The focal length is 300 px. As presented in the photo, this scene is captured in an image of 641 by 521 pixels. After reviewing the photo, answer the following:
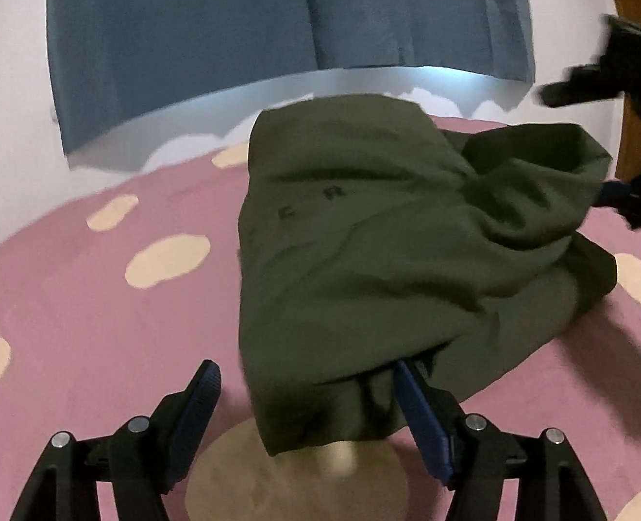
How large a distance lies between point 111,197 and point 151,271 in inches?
12.96

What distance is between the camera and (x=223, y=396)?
16.0cm

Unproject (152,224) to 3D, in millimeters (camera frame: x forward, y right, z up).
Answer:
(358, -227, 53)

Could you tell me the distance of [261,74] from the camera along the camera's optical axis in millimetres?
595

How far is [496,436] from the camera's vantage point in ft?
0.198

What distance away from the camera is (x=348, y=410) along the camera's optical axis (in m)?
0.118

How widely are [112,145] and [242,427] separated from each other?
81.7 centimetres

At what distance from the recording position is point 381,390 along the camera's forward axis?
4.58 inches

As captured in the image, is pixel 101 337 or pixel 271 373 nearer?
pixel 271 373

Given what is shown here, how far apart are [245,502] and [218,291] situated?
169mm

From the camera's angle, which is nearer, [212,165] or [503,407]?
[503,407]

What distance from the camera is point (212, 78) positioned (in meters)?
0.560

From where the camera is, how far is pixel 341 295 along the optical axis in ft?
0.406

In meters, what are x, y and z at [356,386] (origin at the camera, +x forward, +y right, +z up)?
(0.116, 0.015, -0.052)

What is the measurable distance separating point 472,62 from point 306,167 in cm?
82.3

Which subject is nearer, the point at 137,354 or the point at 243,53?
the point at 137,354
